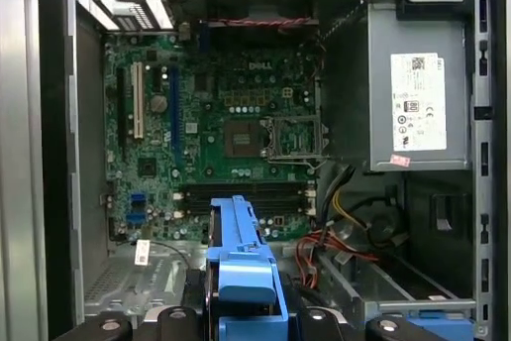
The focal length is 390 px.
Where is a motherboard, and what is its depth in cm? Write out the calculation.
Position in the image: (210, 123)
Endpoints: (106, 140), (322, 135)
Apparent size = √((322 - 106)² + (140 - 135)²) = 216 px
Physical size ≈ 24.6 cm
Depth = focal length · physical size / apparent size = 390 · 24.6 / 216 = 44.4 cm
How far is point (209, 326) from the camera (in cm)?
12.2
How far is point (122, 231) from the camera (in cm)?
45.1
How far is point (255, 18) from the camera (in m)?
0.309
